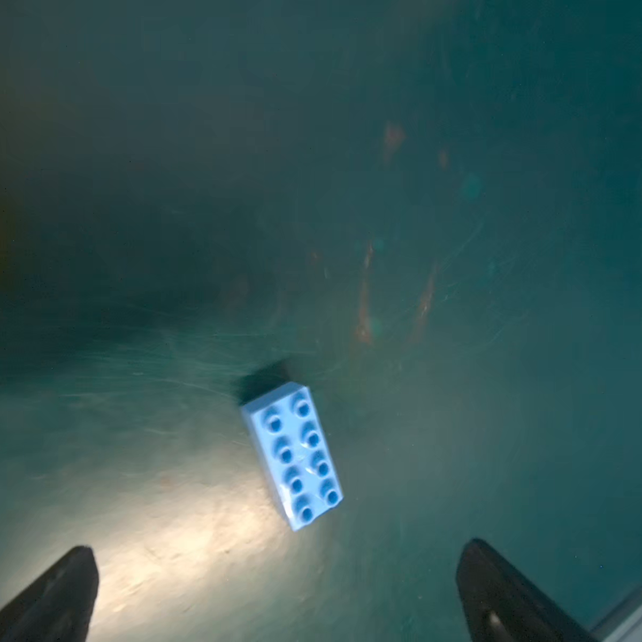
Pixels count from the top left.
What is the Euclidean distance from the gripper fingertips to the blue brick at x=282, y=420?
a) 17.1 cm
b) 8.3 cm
b
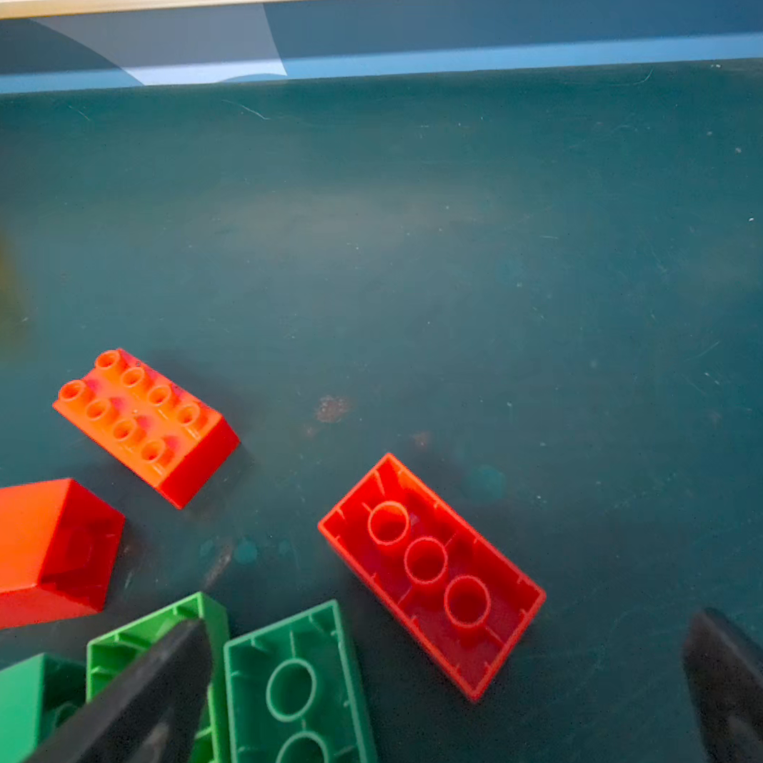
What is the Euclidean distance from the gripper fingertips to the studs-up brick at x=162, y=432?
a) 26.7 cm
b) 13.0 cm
b
